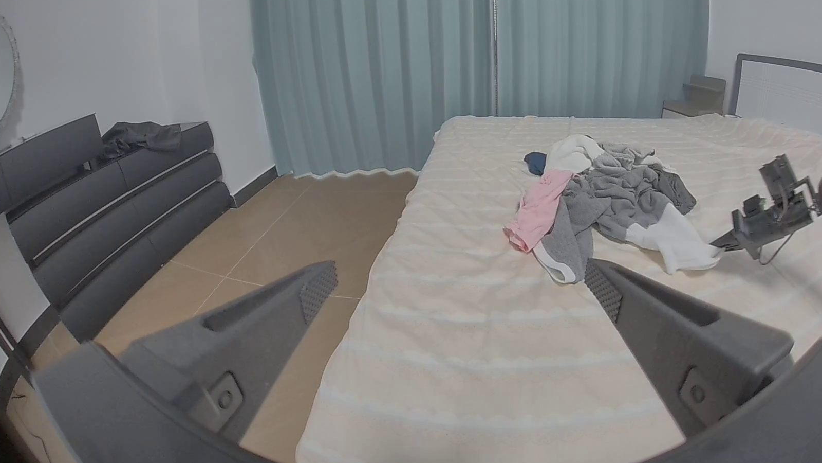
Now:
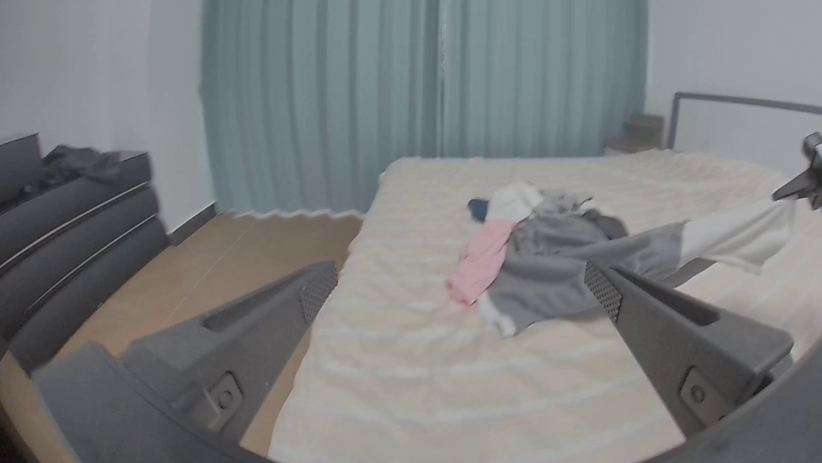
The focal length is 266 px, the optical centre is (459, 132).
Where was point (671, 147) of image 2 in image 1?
[733, 112]
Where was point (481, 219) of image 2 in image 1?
[539, 172]
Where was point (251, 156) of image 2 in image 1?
[309, 121]
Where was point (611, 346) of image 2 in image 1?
hidden
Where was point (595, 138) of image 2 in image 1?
[653, 99]
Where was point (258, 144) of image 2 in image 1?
[314, 110]
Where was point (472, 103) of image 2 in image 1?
[525, 62]
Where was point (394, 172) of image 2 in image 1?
[449, 129]
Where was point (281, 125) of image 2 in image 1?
[336, 90]
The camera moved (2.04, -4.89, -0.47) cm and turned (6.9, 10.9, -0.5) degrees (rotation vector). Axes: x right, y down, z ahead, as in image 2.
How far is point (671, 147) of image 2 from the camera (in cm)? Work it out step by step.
Same point in image 1: (733, 112)
Lens distortion: too large to triangulate
Estimated depth ≈ 168.5 cm
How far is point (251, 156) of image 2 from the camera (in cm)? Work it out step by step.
Same point in image 1: (309, 121)
Lens distortion: too large to triangulate
Estimated depth ≈ 145.6 cm
